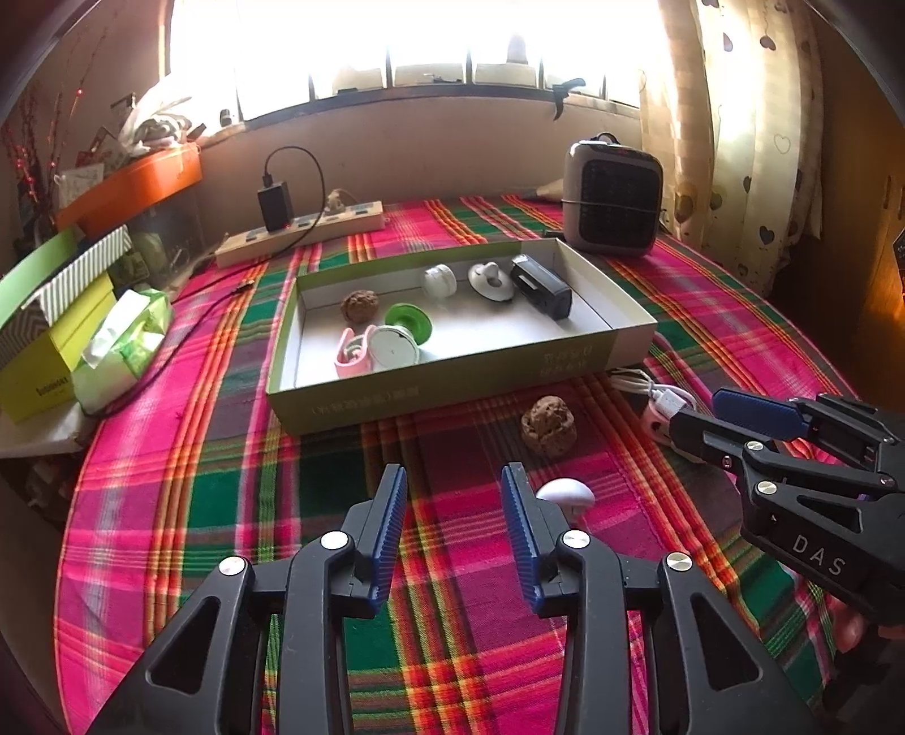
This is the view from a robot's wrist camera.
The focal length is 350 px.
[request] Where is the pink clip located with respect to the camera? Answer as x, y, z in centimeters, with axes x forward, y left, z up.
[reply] (21.5, 6.2, 1.6)
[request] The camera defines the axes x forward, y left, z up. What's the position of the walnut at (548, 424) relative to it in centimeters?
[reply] (15.9, -4.5, -1.9)
